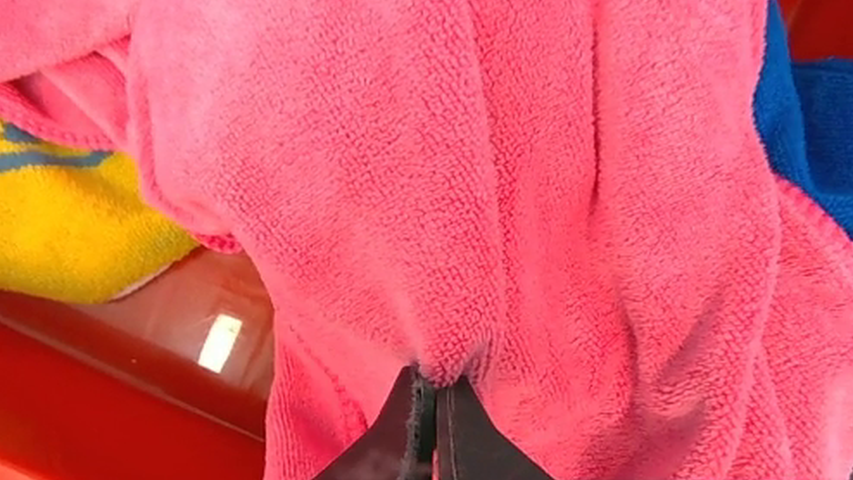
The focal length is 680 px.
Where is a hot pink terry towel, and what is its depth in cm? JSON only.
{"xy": [458, 109], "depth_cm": 13.0}
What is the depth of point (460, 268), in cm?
13.3
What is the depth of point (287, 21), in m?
0.132
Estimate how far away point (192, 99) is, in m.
0.144
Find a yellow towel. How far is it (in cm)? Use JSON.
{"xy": [44, 218], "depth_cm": 22.1}
